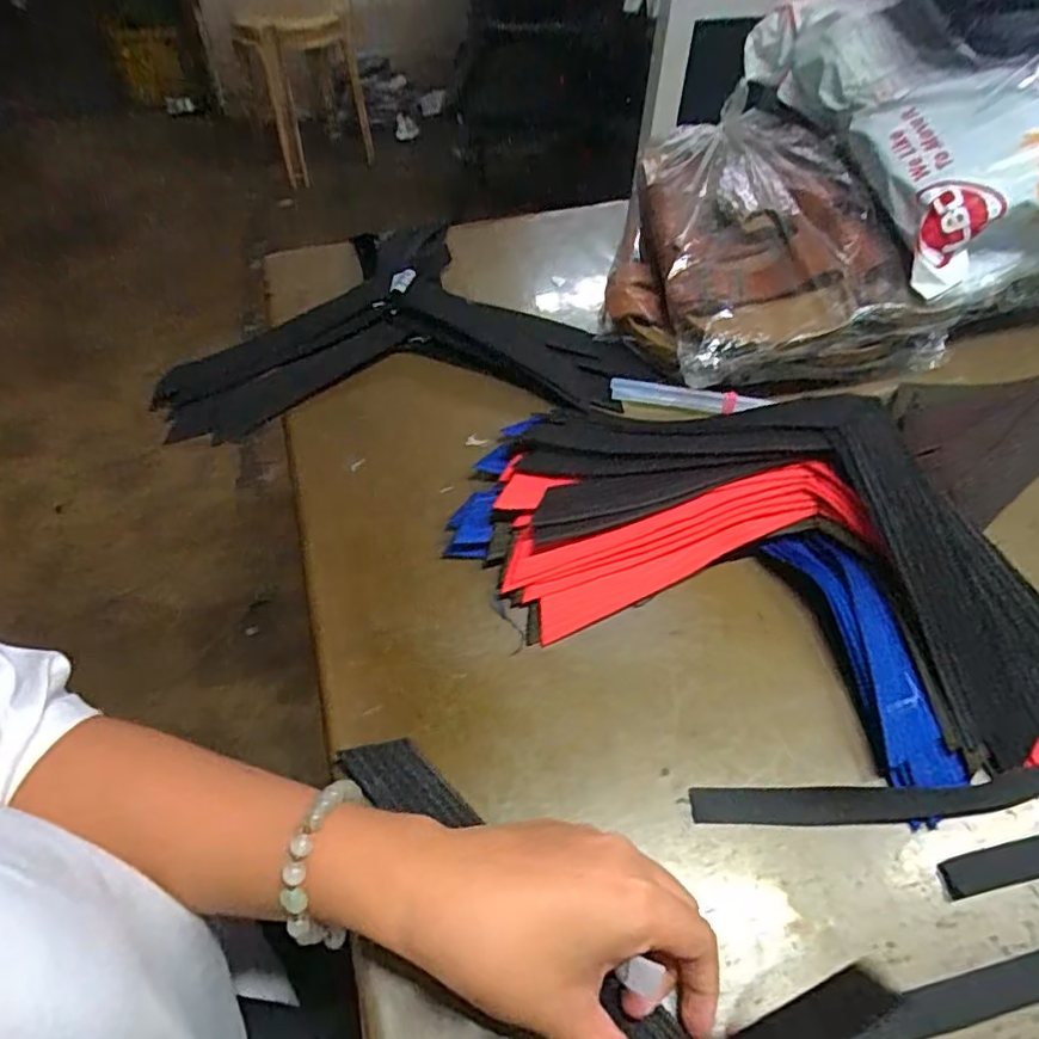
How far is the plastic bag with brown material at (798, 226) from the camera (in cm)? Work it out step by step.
Edge pixels: (603, 309), (956, 309)
Actual size ≈ 27.7 cm
Apparent size = 956 - 603 = 353 px
Focal length ≈ 680 px
Distance = focal length · actual size / apparent size = 680 · 27.7 / 353 = 53.4 cm
